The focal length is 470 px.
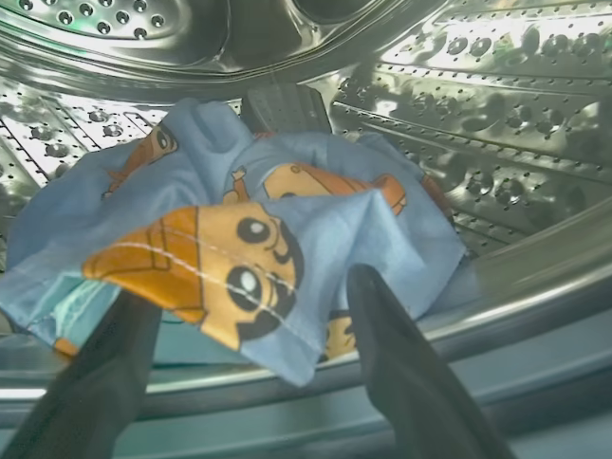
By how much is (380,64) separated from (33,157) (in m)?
0.25

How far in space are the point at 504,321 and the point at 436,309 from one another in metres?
0.02

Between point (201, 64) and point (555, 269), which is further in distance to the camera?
point (201, 64)

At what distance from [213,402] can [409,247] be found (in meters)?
0.07

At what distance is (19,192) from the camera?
266 mm

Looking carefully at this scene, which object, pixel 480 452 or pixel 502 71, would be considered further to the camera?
pixel 502 71

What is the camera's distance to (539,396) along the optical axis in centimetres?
11.1

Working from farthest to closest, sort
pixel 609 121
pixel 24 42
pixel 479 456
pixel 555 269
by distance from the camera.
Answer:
1. pixel 24 42
2. pixel 609 121
3. pixel 555 269
4. pixel 479 456

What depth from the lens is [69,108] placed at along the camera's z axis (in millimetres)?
324

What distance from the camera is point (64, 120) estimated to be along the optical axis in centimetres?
31.5

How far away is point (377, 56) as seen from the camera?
0.34m

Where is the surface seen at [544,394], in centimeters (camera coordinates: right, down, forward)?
(5.4, 3.7, 11.1)

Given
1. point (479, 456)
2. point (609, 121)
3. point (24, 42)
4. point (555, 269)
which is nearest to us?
point (479, 456)

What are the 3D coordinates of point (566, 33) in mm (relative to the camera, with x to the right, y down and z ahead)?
(140, -105, 250)

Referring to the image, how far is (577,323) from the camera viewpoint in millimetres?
114

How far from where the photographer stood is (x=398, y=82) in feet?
1.05

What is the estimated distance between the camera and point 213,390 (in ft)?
0.41

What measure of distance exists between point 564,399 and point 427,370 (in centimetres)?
5.0

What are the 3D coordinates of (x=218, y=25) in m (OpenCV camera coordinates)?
(-0.068, -0.160, 0.346)

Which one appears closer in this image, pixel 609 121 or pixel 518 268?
pixel 518 268

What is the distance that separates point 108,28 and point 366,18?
0.20 metres

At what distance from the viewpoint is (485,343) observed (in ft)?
0.41

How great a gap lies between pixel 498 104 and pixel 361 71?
113 millimetres
